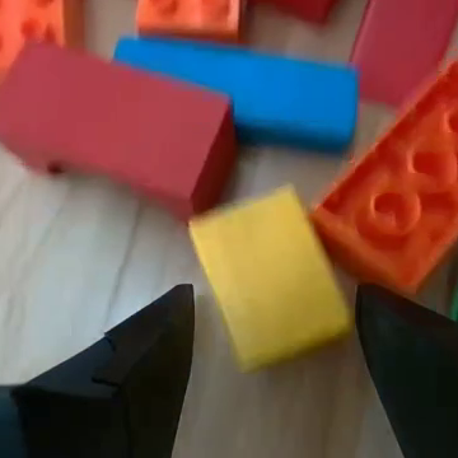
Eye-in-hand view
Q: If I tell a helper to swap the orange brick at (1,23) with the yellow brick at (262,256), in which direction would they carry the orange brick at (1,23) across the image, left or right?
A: right
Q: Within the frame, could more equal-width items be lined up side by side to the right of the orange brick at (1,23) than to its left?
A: yes
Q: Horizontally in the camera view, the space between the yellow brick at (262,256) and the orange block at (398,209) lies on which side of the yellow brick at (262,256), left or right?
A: right
